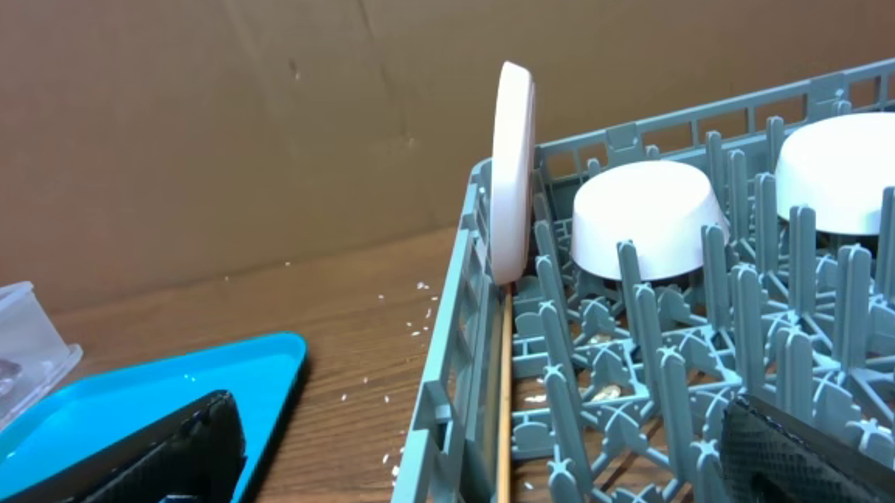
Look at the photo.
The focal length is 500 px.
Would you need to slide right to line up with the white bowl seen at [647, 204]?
yes
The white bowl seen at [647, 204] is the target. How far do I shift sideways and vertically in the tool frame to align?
right 0.114 metres, down 0.053 metres
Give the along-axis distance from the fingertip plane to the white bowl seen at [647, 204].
0.253 metres
